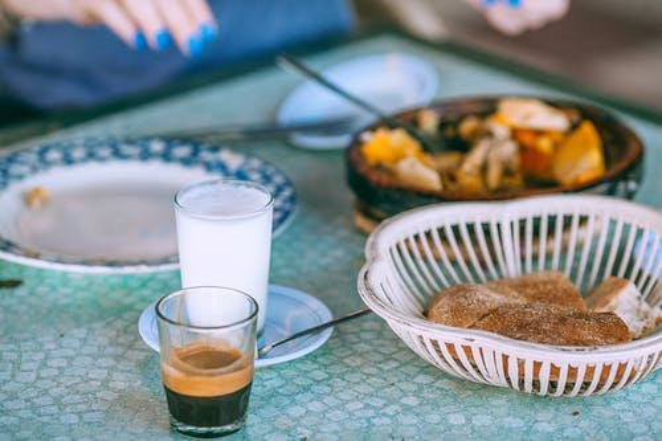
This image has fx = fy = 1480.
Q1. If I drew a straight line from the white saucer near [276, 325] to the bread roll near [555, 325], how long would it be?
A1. 19.6cm

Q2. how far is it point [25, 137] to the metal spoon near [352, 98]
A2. 31.5cm

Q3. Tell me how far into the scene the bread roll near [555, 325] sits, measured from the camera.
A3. 89.4cm

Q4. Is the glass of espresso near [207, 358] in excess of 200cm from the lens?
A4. No

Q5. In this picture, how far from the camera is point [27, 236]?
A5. 112.4cm

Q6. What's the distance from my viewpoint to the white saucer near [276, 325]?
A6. 98.7cm

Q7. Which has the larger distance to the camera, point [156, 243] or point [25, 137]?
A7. Point [25, 137]

